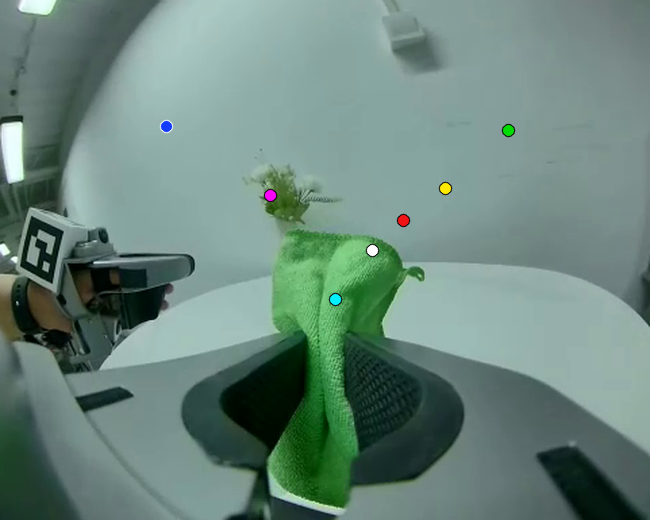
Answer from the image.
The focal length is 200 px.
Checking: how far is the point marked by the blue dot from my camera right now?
0.618 m
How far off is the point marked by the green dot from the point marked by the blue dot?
1.187 m
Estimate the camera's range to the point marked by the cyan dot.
0.115 m
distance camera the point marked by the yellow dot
0.457 m
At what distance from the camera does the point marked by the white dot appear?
0.125 m
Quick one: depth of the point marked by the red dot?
0.525 m
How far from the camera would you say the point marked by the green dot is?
0.343 m
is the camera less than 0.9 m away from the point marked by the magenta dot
yes
